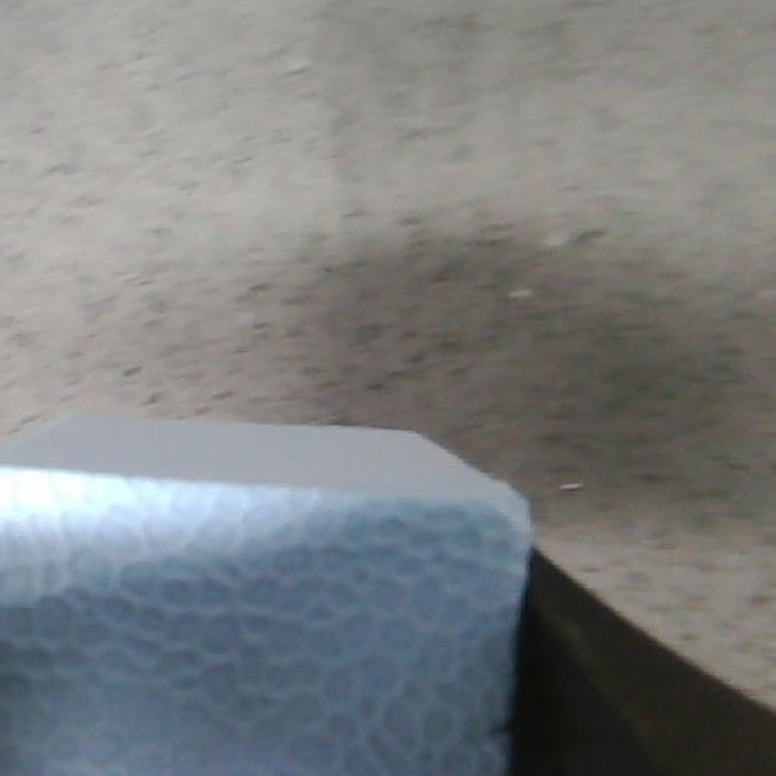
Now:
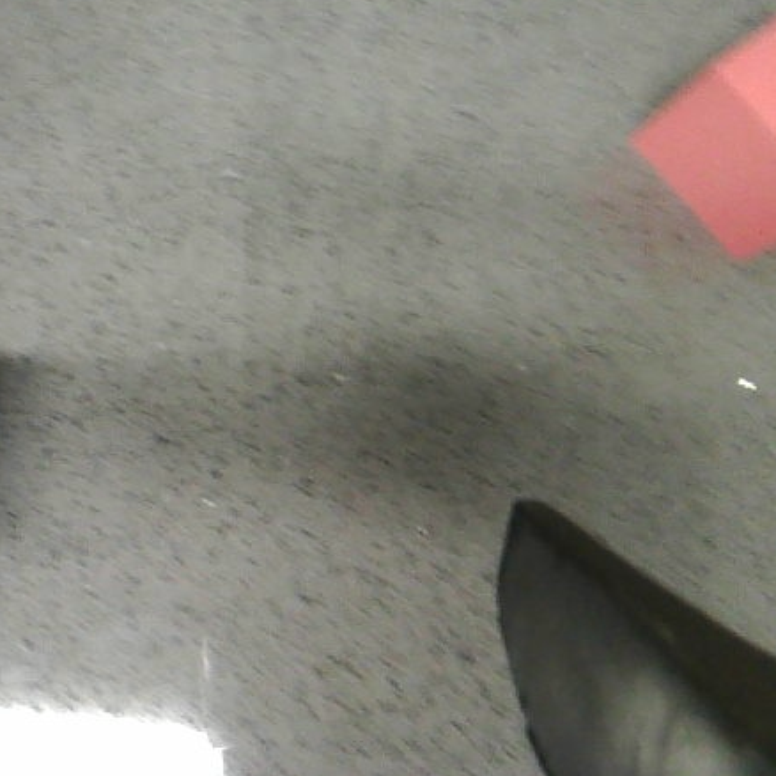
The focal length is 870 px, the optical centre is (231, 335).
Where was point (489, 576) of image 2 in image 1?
[741, 599]
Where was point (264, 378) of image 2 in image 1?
[386, 345]
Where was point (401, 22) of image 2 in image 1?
out of view
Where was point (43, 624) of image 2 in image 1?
hidden
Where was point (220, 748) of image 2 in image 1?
out of view
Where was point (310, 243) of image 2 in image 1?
[432, 146]
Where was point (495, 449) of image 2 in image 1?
[737, 415]
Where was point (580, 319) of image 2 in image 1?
out of view
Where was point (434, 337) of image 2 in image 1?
[631, 261]
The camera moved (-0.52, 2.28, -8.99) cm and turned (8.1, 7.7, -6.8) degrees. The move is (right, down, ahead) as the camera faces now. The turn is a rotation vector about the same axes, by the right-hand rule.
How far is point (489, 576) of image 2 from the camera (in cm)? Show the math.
Same point in image 1: (741, 599)
Lens distortion: small
With the camera's turn undone = (741, 599) rotated by (-8.1, -7.7, 6.8) degrees = (578, 770)
Disparity in y = 770 - 576 = 194 px
Pixels from centre = 770 - 335 = 435 px
Depth = (focal length * move down - pixels from centre * move ahead) / disparity = (870 * 2.28 - 435 * (-8.99)) / 194 = (1983.6 - (-3910.65)) / 194 = 5894.25 / 194 = 30.4 cm
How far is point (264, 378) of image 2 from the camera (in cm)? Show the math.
Same point in image 1: (386, 345)
Lens distortion: small
With the camera's turn undone = (386, 345) rotated by (-8.1, -7.7, 6.8) degrees = (259, 479)
Disparity in y = 479 - 378 = 101 px
Pixels from centre = 479 - 335 = 144 px
Depth = (focal length * move down - pixels from centre * move ahead) / disparity = (870 * 2.28 - 144 * (-8.99)) / 101 = (1983.6 - (-1294.56)) / 101 = 3278.16 / 101 = 32.5 cm
